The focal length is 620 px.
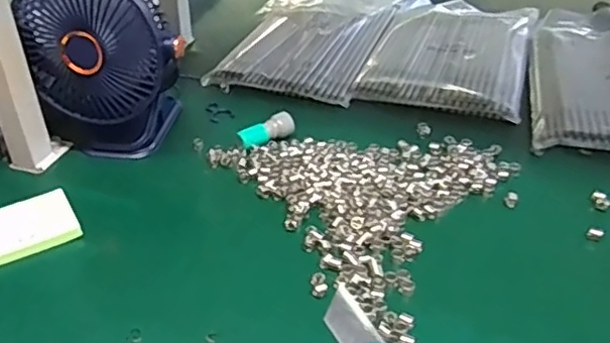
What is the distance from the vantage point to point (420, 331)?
1.442 ft

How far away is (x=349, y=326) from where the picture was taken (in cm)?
25.6

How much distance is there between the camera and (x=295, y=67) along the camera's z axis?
2.544ft

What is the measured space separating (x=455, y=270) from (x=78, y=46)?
1.256 ft

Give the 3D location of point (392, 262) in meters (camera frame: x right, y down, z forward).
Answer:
(0.069, 0.073, 0.496)

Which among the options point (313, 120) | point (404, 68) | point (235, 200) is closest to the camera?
point (235, 200)

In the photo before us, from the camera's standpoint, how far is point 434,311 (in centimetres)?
45.9

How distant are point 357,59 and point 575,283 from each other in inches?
15.93

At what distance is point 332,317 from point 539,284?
11.58 inches

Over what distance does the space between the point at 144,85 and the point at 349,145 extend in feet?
0.705

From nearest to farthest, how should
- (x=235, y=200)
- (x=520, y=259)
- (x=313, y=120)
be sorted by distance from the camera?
(x=520, y=259) < (x=235, y=200) < (x=313, y=120)

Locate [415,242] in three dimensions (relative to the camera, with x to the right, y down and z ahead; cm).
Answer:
(9.0, 5.8, 51.0)

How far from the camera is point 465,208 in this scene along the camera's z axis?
0.563 metres

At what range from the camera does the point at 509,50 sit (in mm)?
806

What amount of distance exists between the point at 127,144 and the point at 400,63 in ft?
1.166

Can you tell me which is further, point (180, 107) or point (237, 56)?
point (237, 56)

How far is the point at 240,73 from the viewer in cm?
75.7

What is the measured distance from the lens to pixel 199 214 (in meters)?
0.553

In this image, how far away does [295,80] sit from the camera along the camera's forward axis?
2.470 feet

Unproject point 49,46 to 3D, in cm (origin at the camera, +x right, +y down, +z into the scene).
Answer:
(-24.3, -11.9, 57.5)

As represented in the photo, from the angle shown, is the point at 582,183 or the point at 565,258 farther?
the point at 582,183

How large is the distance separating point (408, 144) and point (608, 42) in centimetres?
36.0

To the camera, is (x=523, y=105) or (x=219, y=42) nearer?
(x=523, y=105)
